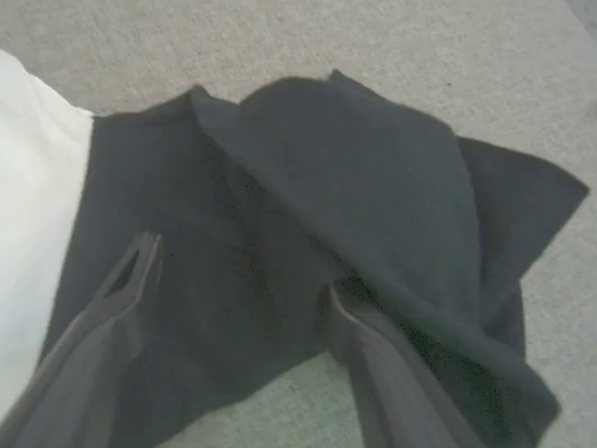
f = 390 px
<question>Identify the one closer to the camera: point (238, 23) or point (117, 91). Answer in JSON.</question>
<answer>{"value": "point (117, 91)"}</answer>
<question>Identify the one closer to the camera: point (323, 395) or point (486, 81). Answer in JSON.</question>
<answer>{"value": "point (323, 395)"}</answer>
<question>Identify the one closer to the camera: point (541, 98) or point (181, 25). Answer in JSON.</question>
<answer>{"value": "point (181, 25)"}</answer>
<question>Estimate the distance between the camera and point (36, 6). (in millimeters) Answer in JSON.</question>
<answer>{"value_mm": 146}</answer>
<question>dist point (36, 6) to point (181, 25)? (in millimeters) Answer in JSON.</question>
<answer>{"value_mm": 64}</answer>
<question>In three-dimensional space, how far apart are point (238, 23) and point (117, 91)? (in millimeters) Answer in JSON.</question>
<answer>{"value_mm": 67}</answer>
<question>how far apart point (323, 395) and point (541, 98)
(in millimeters) Answer in JSON.</question>
<answer>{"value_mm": 167}</answer>
